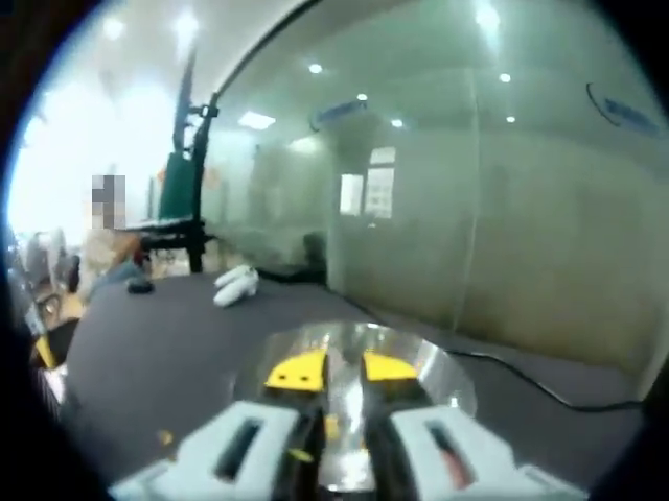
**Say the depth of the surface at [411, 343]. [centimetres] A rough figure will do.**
around 24 cm

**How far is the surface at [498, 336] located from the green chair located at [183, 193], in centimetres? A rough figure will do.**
around 108 cm

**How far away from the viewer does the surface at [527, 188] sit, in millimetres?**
around 285 mm

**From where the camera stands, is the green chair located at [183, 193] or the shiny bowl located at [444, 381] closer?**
the shiny bowl

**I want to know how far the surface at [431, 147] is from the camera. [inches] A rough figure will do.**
around 16 in

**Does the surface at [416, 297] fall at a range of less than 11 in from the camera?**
no

